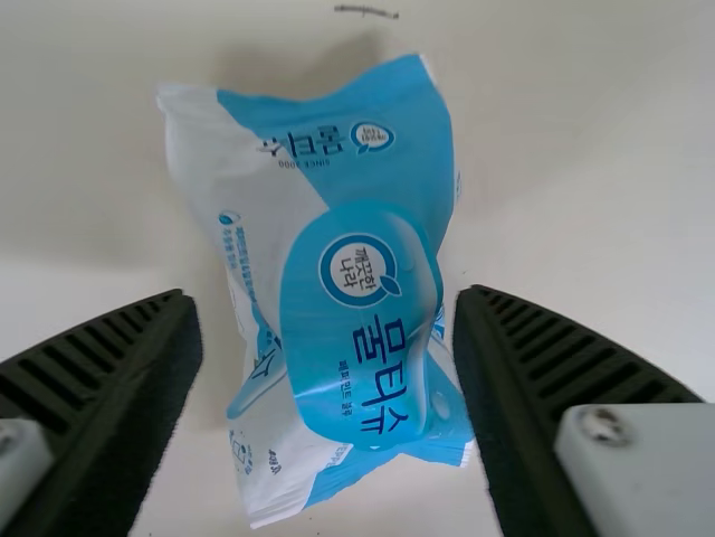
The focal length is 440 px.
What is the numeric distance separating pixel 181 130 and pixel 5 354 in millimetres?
106

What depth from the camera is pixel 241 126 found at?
0.379ft

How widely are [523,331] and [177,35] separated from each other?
13.4 centimetres

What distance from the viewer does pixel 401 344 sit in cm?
10.9

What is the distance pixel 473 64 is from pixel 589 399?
125mm

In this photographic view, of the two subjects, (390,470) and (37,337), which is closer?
(37,337)

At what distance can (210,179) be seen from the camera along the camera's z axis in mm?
111

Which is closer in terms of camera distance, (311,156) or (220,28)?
(311,156)

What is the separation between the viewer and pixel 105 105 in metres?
0.138

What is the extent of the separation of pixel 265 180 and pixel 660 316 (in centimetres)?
19.1

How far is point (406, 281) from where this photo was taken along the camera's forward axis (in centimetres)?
10.8

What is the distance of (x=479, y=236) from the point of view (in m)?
0.172

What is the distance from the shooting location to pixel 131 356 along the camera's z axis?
91 mm

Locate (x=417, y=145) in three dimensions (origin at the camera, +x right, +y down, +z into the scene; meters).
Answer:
(0.016, -0.031, 0.118)

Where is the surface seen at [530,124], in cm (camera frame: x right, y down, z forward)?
(6.6, -5.2, 16.5)

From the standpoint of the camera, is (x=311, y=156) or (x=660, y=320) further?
(x=660, y=320)

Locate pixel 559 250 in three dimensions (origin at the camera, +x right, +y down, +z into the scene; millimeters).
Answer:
(84, -5, 180)

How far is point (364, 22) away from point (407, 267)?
0.091 meters

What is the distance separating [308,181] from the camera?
0.362 feet

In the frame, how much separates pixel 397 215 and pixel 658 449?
6.9 centimetres

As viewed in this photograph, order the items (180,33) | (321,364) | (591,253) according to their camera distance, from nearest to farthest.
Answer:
(321,364)
(180,33)
(591,253)

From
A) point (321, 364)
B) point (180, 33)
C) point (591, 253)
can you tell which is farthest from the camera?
point (591, 253)

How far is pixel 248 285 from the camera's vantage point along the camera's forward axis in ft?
0.358
